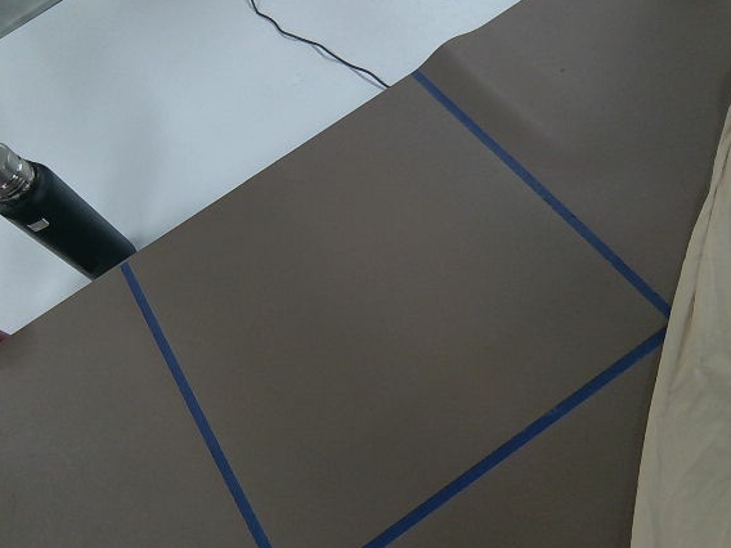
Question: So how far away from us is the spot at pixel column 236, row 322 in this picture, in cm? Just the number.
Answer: 60.6

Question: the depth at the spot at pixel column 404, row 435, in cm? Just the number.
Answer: 52.3

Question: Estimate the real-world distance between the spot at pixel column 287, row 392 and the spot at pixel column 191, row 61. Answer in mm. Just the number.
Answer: 627

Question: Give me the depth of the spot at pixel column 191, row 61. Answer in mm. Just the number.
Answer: 950

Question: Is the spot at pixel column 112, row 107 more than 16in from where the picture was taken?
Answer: yep

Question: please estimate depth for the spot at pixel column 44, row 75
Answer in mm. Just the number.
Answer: 1008

